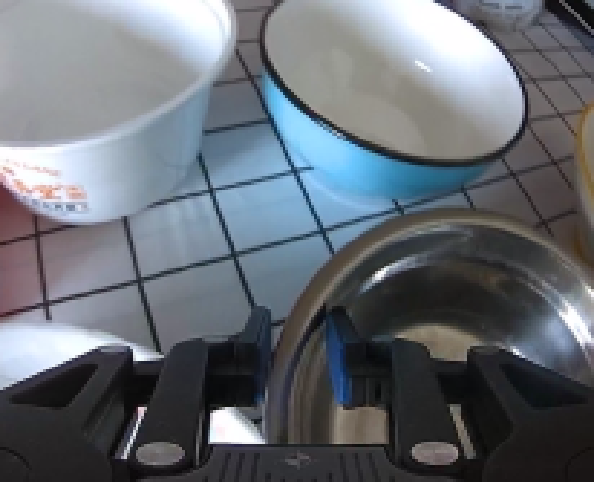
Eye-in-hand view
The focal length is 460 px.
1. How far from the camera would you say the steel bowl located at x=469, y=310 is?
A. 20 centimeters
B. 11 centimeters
A.
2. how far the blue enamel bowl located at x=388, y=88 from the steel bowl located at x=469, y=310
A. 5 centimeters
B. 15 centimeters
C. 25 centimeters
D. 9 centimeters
B.
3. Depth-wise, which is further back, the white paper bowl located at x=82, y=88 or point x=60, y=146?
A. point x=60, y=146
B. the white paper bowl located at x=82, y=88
B.
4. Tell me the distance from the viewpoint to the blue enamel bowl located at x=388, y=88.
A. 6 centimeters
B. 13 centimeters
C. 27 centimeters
C.
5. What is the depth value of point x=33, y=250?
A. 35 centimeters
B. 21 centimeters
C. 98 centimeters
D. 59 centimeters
B.
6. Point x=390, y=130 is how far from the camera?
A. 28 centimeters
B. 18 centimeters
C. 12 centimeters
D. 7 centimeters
A.
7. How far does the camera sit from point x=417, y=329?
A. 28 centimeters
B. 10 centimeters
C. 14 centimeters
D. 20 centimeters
D.
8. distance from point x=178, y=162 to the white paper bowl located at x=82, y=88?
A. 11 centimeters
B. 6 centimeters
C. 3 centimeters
A.
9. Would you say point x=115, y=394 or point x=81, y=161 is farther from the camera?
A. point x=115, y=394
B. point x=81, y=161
B.
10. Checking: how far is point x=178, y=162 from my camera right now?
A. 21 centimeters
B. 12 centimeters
A.
